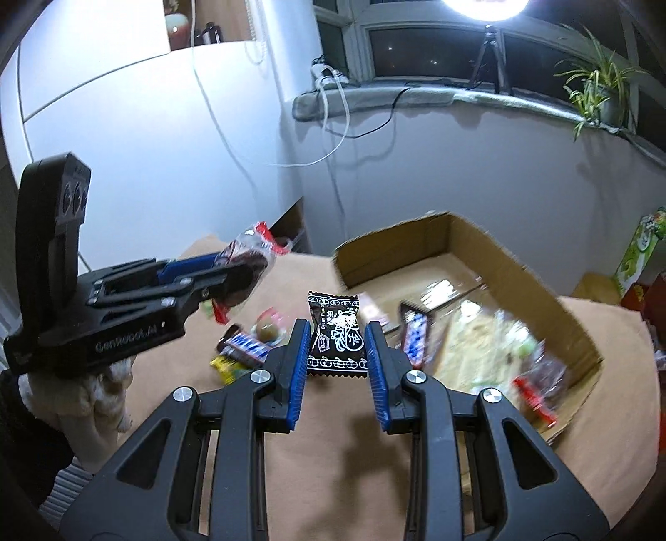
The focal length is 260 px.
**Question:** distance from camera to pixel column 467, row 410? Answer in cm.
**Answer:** 6.4

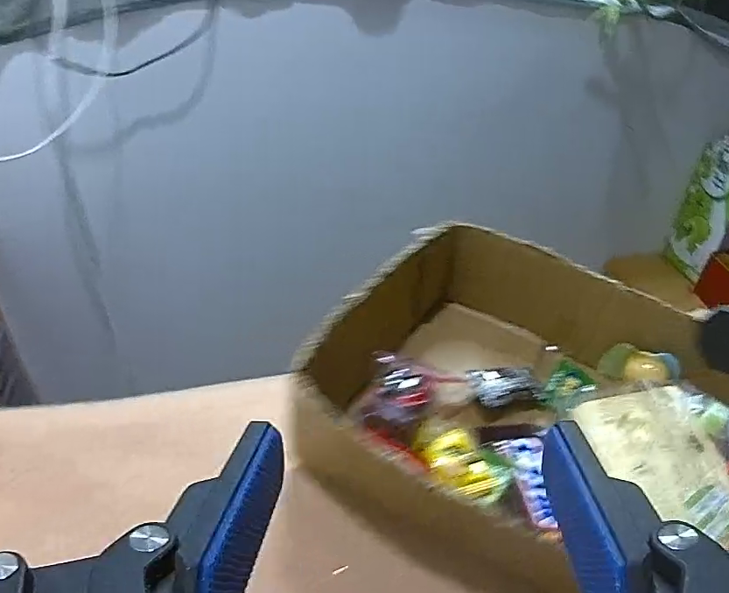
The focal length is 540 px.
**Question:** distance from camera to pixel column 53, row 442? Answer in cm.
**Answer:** 23.9

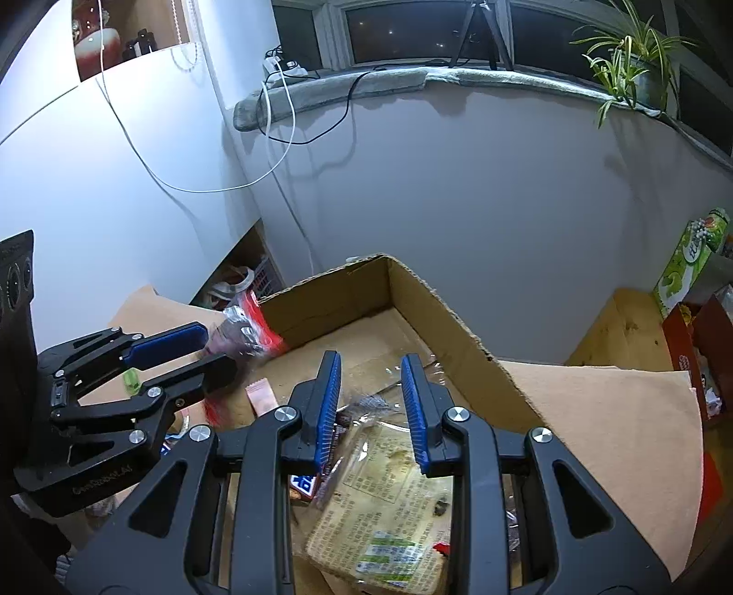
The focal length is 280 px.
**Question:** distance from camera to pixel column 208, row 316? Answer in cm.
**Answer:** 29.9

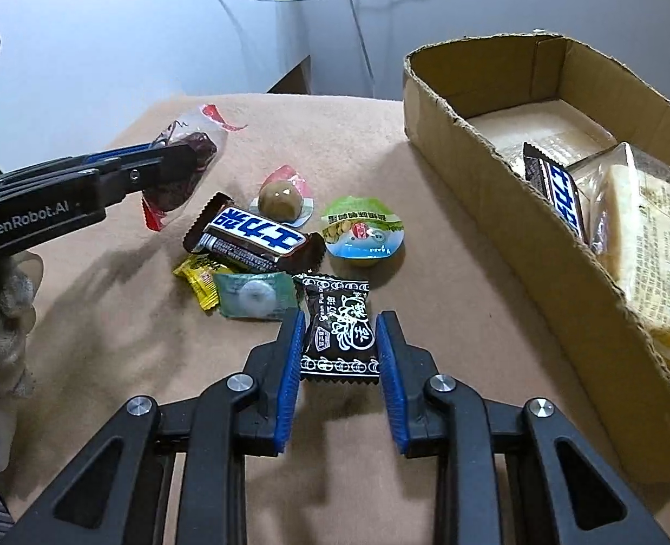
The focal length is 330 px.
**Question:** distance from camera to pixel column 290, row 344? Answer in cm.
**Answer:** 10.0

